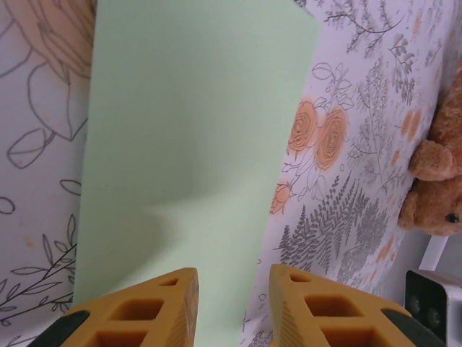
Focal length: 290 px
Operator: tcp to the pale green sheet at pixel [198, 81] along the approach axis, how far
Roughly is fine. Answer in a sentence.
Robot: I'd say 3cm.
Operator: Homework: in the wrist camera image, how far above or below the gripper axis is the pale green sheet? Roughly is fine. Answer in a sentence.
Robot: Go 6cm up.
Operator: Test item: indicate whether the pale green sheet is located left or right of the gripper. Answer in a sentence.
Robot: The answer is left.
